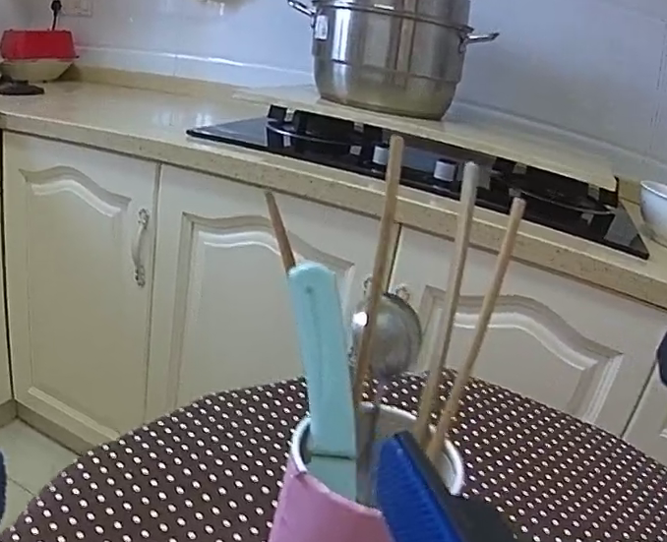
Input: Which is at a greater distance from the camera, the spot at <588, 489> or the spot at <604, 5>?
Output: spot at <604, 5>
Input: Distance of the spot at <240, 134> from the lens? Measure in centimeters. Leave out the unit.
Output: 98.3
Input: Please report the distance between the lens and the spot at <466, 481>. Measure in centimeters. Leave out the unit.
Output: 41.0
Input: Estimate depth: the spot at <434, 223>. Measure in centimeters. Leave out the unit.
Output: 78.2
